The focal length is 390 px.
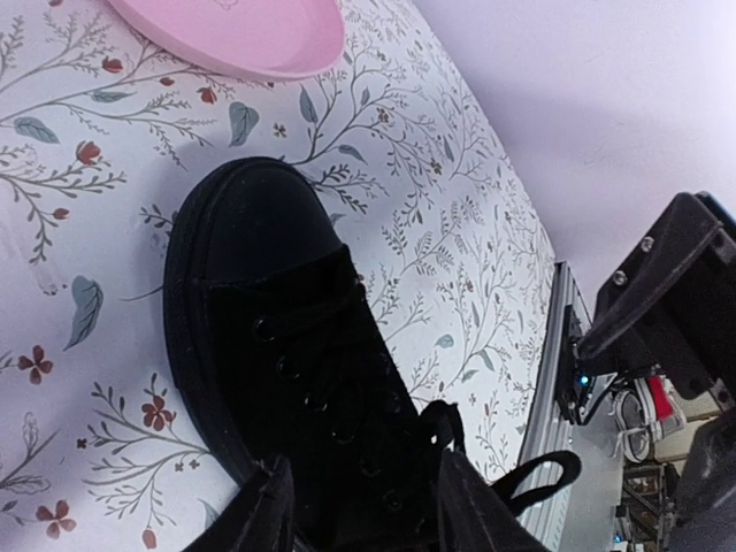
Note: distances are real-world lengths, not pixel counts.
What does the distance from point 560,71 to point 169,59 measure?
0.55m

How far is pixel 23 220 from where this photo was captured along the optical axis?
0.11m

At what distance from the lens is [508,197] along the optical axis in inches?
19.67

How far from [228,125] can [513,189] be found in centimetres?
44.6

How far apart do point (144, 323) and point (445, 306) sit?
0.22m

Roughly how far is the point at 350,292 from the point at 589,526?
618 millimetres

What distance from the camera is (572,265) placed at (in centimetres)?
66.7

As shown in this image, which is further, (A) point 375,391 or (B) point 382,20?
(B) point 382,20

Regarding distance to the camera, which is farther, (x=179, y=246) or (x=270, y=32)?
(x=270, y=32)

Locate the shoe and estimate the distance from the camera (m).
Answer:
(270,334), 0.133 m

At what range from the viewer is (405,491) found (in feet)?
0.42

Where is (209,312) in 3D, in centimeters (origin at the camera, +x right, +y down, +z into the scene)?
(-5.3, 1.4, 12.6)

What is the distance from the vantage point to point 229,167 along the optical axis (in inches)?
5.64

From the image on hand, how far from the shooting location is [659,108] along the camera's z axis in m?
0.45

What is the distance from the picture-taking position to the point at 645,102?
458mm

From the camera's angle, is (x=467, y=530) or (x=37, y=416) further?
(x=37, y=416)

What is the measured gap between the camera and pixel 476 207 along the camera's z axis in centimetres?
40.2

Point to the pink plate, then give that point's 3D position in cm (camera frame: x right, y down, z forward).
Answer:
(235, 35), at (-8.1, -14.7, 20.7)

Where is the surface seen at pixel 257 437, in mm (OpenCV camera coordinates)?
(-38, 59, 127)
